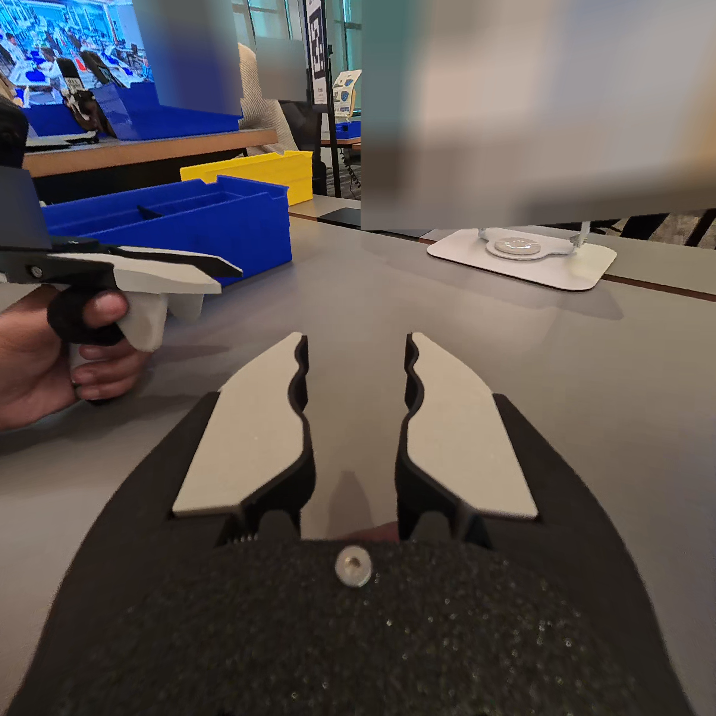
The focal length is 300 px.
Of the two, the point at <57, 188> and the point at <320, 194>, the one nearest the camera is the point at <57, 188>.
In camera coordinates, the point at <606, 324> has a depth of 300 millimeters.
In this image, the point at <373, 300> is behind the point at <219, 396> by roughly 277 millimeters.
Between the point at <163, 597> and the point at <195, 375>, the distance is 262 millimeters.
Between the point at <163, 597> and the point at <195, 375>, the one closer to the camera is the point at <163, 597>.
